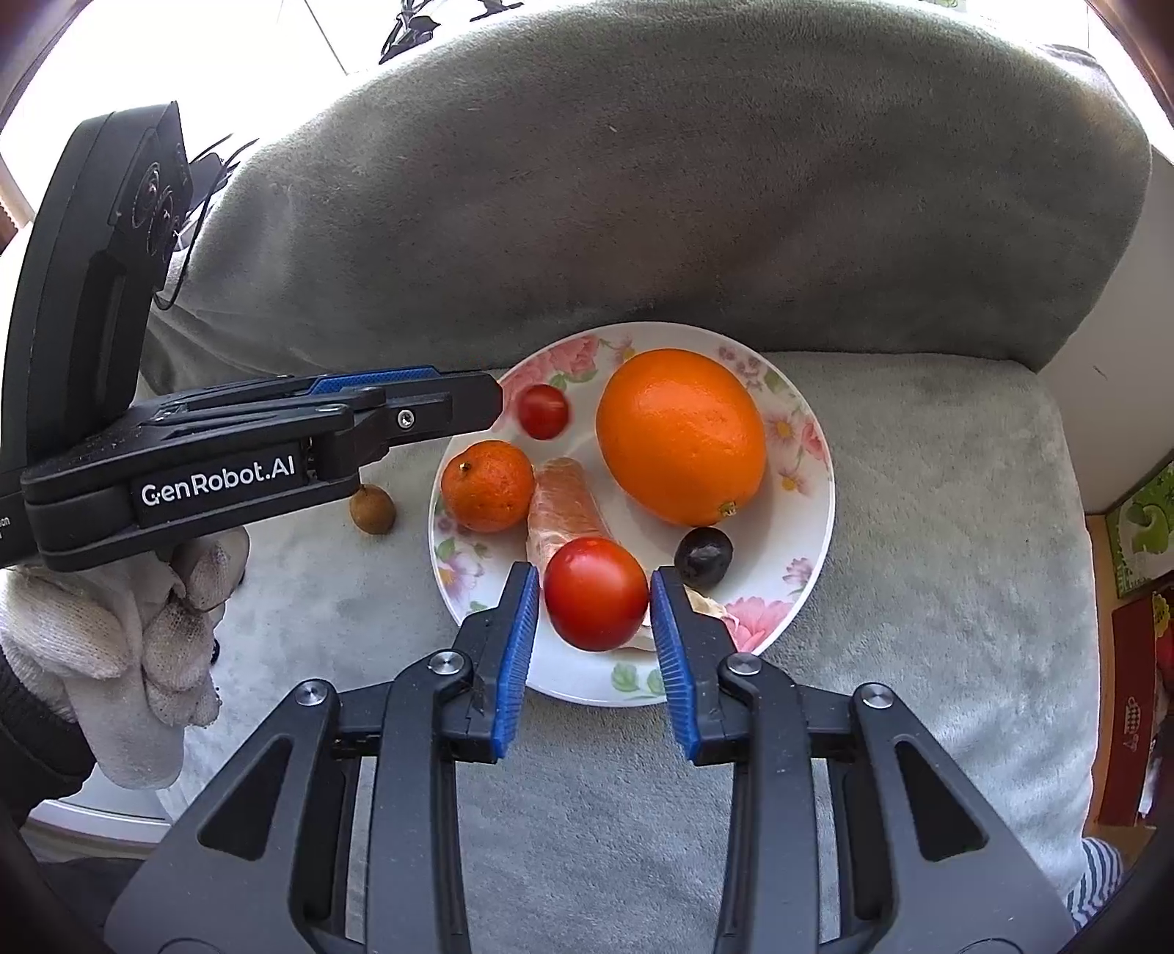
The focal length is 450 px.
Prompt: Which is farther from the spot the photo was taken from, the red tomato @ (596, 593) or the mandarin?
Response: The mandarin.

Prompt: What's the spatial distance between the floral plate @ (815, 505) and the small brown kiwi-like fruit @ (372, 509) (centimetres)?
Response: 22.1 cm.

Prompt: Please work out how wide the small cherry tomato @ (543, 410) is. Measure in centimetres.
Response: 2.5 cm.

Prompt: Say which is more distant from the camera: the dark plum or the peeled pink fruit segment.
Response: The peeled pink fruit segment.

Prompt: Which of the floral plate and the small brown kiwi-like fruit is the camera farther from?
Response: The small brown kiwi-like fruit.

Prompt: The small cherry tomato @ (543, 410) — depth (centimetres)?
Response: 19.8 cm.

